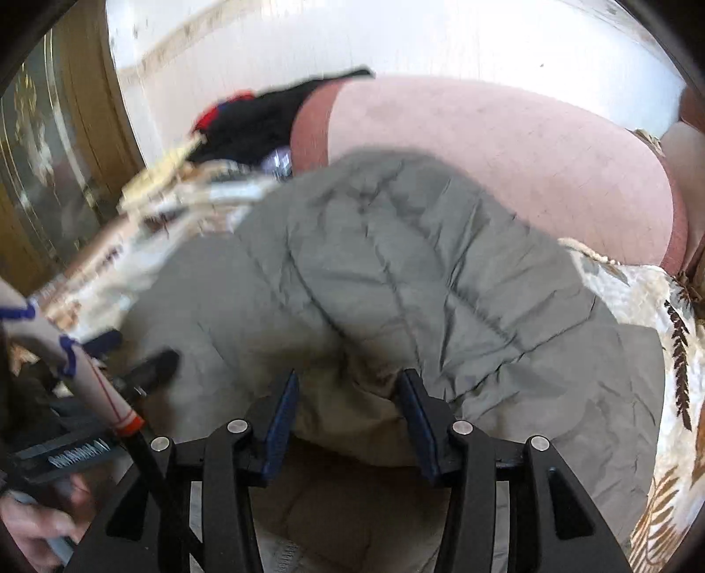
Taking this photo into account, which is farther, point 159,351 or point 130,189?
point 130,189

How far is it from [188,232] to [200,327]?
1.056ft

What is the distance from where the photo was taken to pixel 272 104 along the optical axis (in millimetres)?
497

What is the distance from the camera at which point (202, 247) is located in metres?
0.246

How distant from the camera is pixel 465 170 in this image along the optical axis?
0.326 meters

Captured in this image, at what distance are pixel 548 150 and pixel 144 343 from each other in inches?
21.27

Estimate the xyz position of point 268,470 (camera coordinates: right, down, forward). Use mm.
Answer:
(-23, 48, 65)

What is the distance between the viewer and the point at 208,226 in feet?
1.321

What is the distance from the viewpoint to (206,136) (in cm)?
56.3

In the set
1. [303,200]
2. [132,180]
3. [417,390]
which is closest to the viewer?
[417,390]

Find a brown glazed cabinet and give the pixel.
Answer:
[48,176]

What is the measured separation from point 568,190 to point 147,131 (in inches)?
54.20

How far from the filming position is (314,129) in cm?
41.0

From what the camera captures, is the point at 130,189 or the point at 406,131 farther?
the point at 130,189

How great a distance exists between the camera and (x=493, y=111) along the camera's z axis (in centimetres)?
28.9

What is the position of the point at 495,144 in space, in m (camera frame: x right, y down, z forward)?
(0.210, -0.228, 0.296)

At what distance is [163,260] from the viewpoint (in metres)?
0.372

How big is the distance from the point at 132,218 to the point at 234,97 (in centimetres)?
46.7
